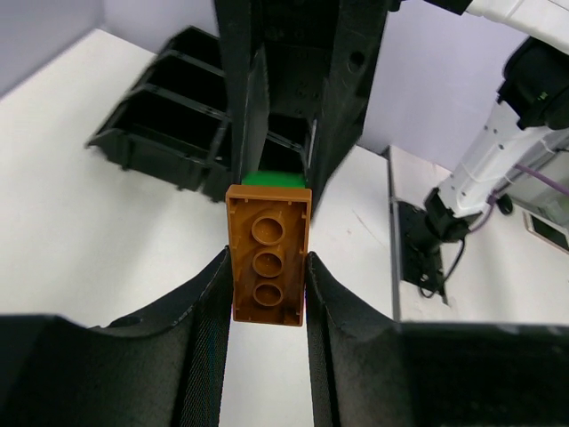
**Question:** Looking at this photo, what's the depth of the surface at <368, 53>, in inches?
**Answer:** about 5.8 inches

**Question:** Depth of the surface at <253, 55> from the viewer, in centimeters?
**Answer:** about 16.2 centimeters

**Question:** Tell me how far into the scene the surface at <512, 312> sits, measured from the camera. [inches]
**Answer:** about 27.7 inches

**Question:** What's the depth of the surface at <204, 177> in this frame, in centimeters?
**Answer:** about 53.6 centimeters

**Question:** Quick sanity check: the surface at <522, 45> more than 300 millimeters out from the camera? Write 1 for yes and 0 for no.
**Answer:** 1

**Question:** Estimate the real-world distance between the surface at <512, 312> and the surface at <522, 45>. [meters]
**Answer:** about 0.542 meters

